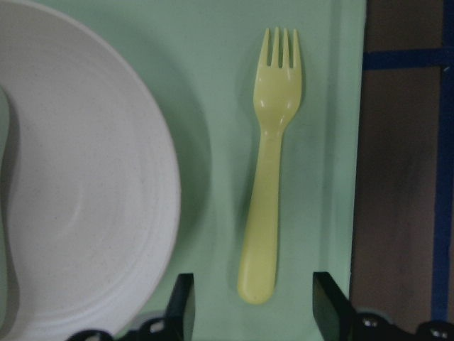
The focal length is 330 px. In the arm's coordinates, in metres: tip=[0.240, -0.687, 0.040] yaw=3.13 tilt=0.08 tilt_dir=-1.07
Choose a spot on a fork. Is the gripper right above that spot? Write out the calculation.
Fork: pixel (278, 87)
Going straight down, the gripper lands at: (251, 267)
Offset right in the picture: about 0.017 m
Offset up in the picture: about 0.103 m
Picture right, in the arm's axes = (cos(yaw), sin(yaw)) = (cos(3.13), sin(3.13)) = (-1.000, 0.012)
Picture up, in the arm's axes = (-sin(yaw), cos(yaw)) = (-0.012, -1.000)
Move = offset right * picture right + offset up * picture up = 0.017 * (-1.000, 0.012) + 0.103 * (-0.012, -1.000) = (-0.018, -0.103) m
Goal = tip + move = (0.240, -0.687) + (-0.018, -0.103) = (0.222, -0.790) m
Distance to move = sqrt((-0.018)^2 + (-0.103)^2) = 0.105 m
Lined up (within 0.02 m)? 0.105 >= 0.02, so no
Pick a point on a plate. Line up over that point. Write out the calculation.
Plate: pixel (90, 177)
Going straight down, the gripper lands at: (251, 267)
Offset right in the picture: about -0.094 m
Offset up in the picture: about 0.055 m
Picture right, in the arm's axes = (cos(yaw), sin(yaw)) = (cos(3.13), sin(3.13)) = (-1.000, 0.012)
Picture up, in the arm's axes = (-sin(yaw), cos(yaw)) = (-0.012, -1.000)
Move = offset right * picture right + offset up * picture up = -0.094 * (-1.000, 0.012) + 0.055 * (-0.012, -1.000) = (0.093, -0.056) m
Goal = tip + move = (0.240, -0.687) + (0.093, -0.056) = (0.333, -0.743) m
Distance to move = sqrt(0.093^2 + (-0.056)^2) = 0.109 m
Already lined up (within 0.02 m)? 0.109 >= 0.02, so no
